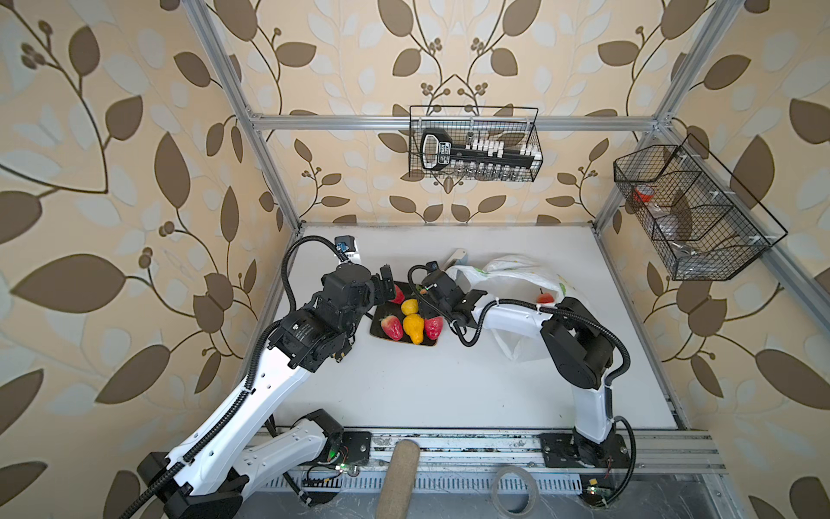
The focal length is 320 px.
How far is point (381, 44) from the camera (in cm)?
80.1
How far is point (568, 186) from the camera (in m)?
1.130
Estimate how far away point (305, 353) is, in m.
0.441
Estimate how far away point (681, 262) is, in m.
0.646
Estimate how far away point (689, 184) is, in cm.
79.7
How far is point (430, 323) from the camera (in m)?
0.901
